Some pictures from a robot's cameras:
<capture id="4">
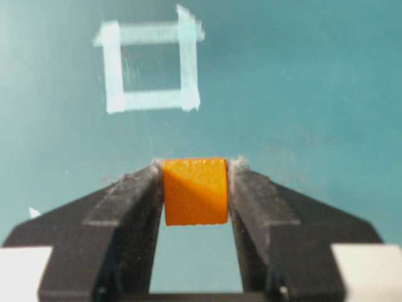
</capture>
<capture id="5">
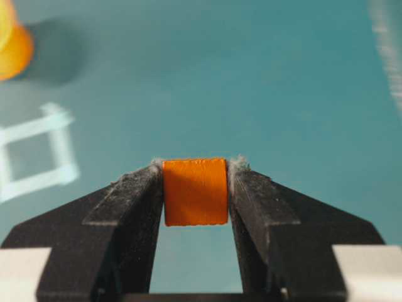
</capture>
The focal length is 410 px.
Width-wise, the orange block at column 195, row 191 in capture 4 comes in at 22 mm.
